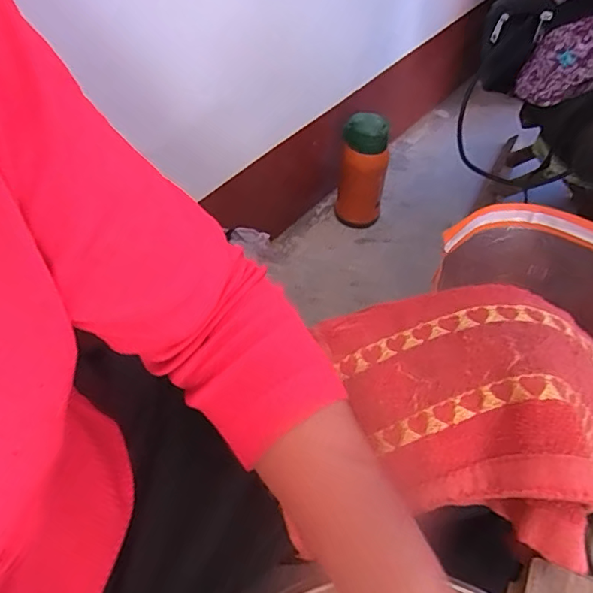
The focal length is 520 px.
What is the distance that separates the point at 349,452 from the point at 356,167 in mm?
639

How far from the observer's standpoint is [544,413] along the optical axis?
271 mm

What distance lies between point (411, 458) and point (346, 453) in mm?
72

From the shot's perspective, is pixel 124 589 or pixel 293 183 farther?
pixel 293 183

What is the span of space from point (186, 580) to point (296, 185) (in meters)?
0.72

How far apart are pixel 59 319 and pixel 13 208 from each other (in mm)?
58

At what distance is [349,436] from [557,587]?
191mm

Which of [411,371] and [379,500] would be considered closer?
[379,500]

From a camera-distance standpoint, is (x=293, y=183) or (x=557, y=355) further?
(x=293, y=183)

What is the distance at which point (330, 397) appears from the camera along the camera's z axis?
0.27 metres

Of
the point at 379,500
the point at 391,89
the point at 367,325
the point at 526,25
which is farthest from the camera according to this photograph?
the point at 391,89

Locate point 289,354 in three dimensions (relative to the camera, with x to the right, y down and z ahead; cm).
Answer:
(-0.3, 3.0, 27.9)

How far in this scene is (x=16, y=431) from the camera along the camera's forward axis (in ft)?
0.76

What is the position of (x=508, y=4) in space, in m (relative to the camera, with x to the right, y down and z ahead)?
(0.298, -0.409, 0.711)

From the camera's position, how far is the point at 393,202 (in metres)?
1.00

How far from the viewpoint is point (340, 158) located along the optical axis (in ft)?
2.83

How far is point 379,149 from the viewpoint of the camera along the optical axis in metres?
0.81

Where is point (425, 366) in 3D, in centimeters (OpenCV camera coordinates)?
(7.6, 4.1, 30.8)

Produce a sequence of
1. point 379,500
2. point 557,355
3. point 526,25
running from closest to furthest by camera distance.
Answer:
point 379,500, point 557,355, point 526,25

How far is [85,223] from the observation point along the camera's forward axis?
0.699 ft

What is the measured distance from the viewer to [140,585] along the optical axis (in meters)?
0.36

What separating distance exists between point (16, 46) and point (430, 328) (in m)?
0.25

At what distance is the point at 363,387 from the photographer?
321mm
